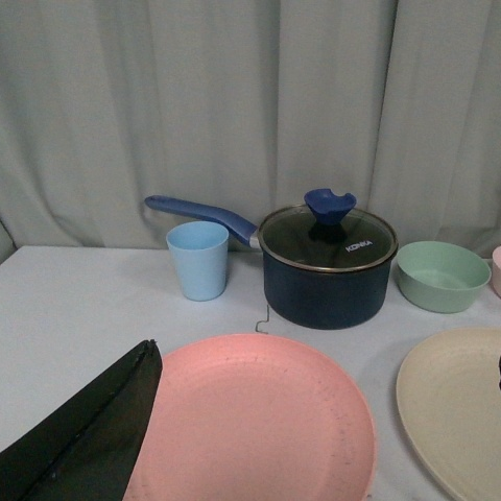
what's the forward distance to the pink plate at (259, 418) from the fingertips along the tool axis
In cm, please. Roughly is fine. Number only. 18
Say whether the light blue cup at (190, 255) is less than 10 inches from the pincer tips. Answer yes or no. No
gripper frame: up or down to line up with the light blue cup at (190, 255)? down
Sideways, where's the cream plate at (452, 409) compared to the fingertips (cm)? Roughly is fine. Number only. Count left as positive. -15
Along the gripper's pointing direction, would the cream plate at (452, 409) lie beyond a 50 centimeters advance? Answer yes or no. No
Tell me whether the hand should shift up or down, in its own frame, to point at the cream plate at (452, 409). down
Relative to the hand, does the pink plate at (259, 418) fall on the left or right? left
